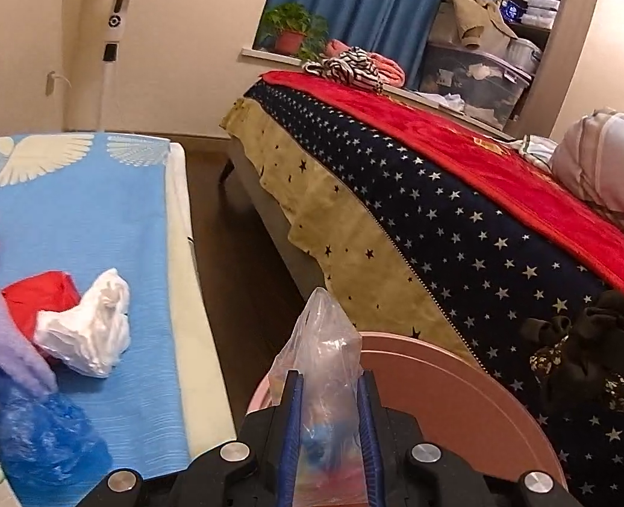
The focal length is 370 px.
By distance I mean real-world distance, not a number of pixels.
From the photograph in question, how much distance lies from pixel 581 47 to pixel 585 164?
234.3cm

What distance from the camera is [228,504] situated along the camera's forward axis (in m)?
0.061

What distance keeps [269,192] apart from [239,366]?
0.374 meters

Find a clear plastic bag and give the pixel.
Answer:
(323, 373)

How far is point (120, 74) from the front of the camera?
1257 mm

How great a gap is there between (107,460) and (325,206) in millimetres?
488

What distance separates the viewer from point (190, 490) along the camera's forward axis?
0.194 feet

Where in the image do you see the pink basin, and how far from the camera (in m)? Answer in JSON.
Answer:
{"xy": [453, 379], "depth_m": 0.306}

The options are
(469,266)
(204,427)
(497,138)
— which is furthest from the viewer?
(497,138)

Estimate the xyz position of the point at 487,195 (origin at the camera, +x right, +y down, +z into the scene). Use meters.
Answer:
(0.173, -0.061, 0.338)

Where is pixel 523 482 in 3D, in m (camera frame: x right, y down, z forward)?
(0.043, 0.046, 0.056)

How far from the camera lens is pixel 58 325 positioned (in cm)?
15.0

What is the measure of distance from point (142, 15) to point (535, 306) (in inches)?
62.91

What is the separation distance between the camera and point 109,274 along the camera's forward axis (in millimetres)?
226

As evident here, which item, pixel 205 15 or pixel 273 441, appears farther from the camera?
pixel 205 15

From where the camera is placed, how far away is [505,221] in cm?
31.1

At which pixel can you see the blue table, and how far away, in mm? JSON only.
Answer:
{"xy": [121, 234], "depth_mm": 309}

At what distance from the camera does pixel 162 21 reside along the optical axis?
1.210m

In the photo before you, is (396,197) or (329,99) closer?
(396,197)

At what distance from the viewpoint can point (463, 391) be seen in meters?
0.301
